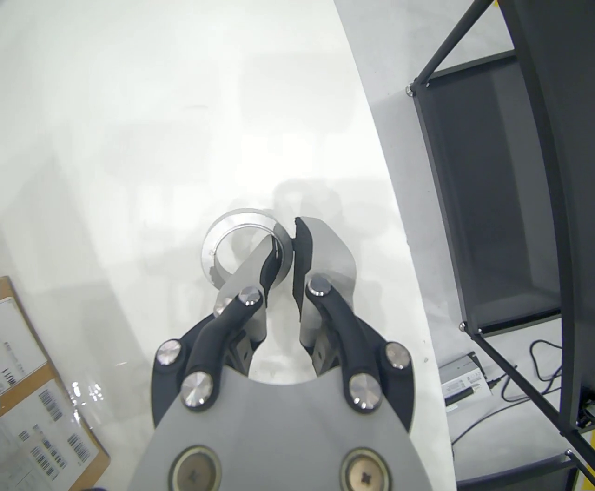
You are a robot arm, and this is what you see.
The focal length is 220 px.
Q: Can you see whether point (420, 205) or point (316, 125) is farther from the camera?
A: point (420, 205)
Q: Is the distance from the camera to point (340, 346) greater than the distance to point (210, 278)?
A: no
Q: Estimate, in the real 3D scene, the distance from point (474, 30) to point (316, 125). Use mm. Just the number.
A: 922
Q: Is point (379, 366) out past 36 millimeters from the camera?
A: yes
